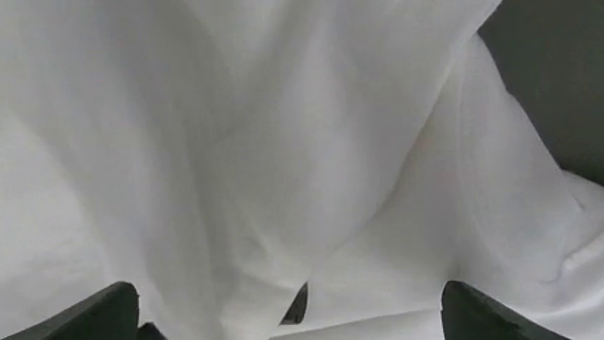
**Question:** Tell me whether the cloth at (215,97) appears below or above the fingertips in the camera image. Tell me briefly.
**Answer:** In the camera image, the cloth at (215,97) is above the fingertips.

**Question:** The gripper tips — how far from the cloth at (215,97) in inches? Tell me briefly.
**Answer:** Around 2.6 in to the cloth at (215,97).

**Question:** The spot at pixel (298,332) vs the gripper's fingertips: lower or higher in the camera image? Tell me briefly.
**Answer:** The spot at pixel (298,332) is lower in the camera image.

